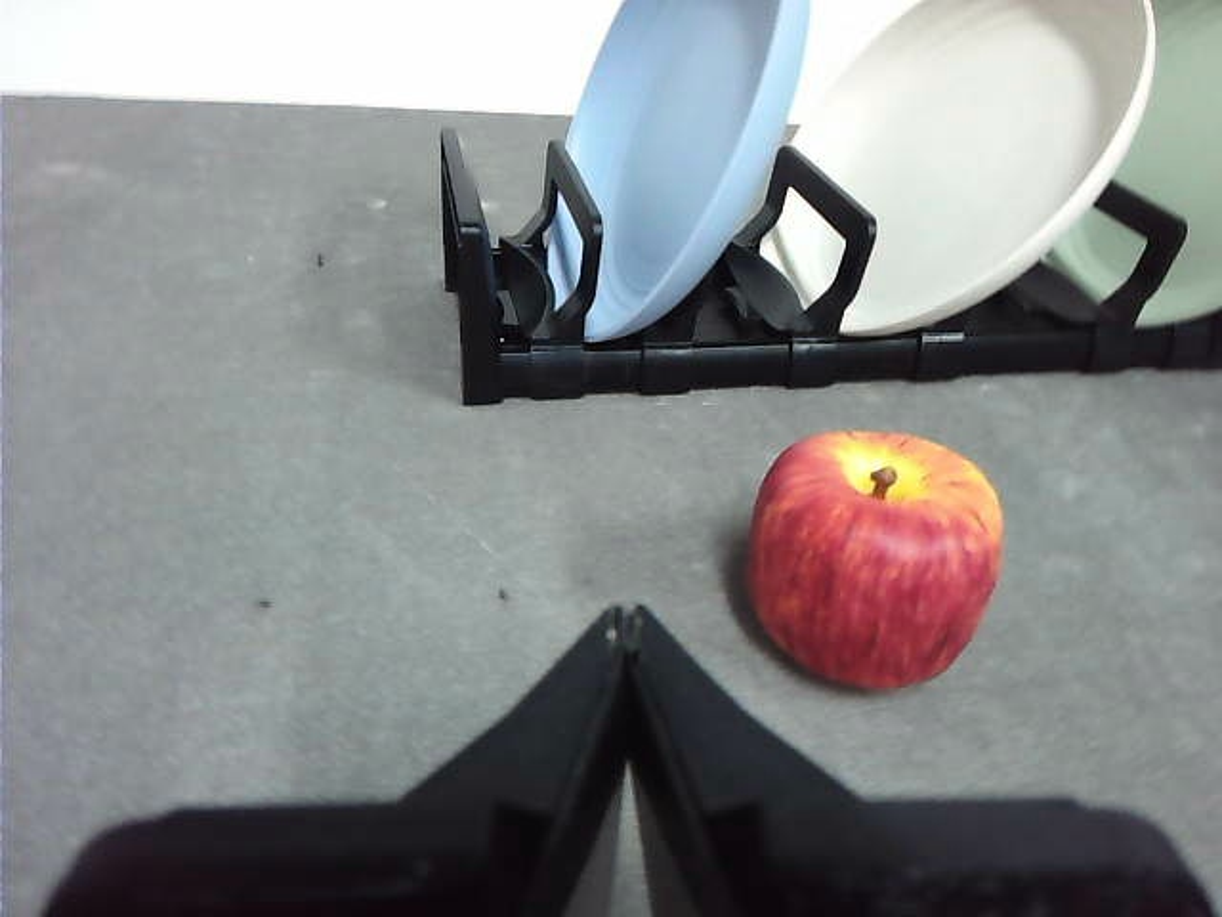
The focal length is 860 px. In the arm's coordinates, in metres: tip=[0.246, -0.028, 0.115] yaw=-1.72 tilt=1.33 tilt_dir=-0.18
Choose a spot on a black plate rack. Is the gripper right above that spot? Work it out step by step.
Black plate rack: pixel (739, 333)
Spot straight below the gripper: below the picture
Offset right in the picture ~ 0.068 m
Offset up in the picture ~ 0.300 m
Picture right, in the arm's axes = (cos(yaw), sin(yaw)) = (cos(-1.72), sin(-1.72)) = (-0.149, -0.989)
Picture up, in the arm's axes = (-sin(yaw), cos(yaw)) = (0.989, -0.149)
Move = offset right * picture right + offset up * picture up = 0.068 * (-0.149, -0.989) + 0.300 * (0.989, -0.149) = (0.287, -0.112) m
Target = tip + move = (0.246, -0.028) + (0.287, -0.112) = (0.533, -0.140) m
Length of the move = sqrt(0.287**2 + (-0.112)**2) = 0.308 m
Lined up (within 0.02 m)? 0.308 >= 0.02, so no
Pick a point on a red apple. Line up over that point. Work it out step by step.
Red apple: pixel (875, 526)
Spot straight below the gripper: below the picture
Offset right in the picture ~ 0.073 m
Offset up in the picture ~ 0.089 m
Picture right, in the arm's axes = (cos(yaw), sin(yaw)) = (cos(-1.72), sin(-1.72)) = (-0.149, -0.989)
Picture up, in the arm's axes = (-sin(yaw), cos(yaw)) = (0.989, -0.149)
Move = offset right * picture right + offset up * picture up = 0.073 * (-0.149, -0.989) + 0.089 * (0.989, -0.149) = (0.077, -0.085) m
Target = tip + move = (0.246, -0.028) + (0.077, -0.085) = (0.323, -0.113) m
Length of the move = sqrt(0.077**2 + (-0.085)**2) = 0.115 m
Already lined up (within 0.02 m)? 0.115 >= 0.02, so no
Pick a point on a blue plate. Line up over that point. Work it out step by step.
Blue plate: pixel (676, 128)
Spot straight below the gripper: below the picture
Offset right in the picture ~ 0.026 m
Offset up in the picture ~ 0.334 m
Picture right, in the arm's axes = (cos(yaw), sin(yaw)) = (cos(-1.72), sin(-1.72)) = (-0.149, -0.989)
Picture up, in the arm's axes = (-sin(yaw), cos(yaw)) = (0.989, -0.149)
Move = offset right * picture right + offset up * picture up = 0.026 * (-0.149, -0.989) + 0.334 * (0.989, -0.149) = (0.326, -0.075) m
Target = tip + move = (0.246, -0.028) + (0.326, -0.075) = (0.572, -0.103) m
Length of the move = sqrt(0.326**2 + (-0.075)**2) = 0.335 m
Already lined up (within 0.02 m)? 0.335 >= 0.02, so no
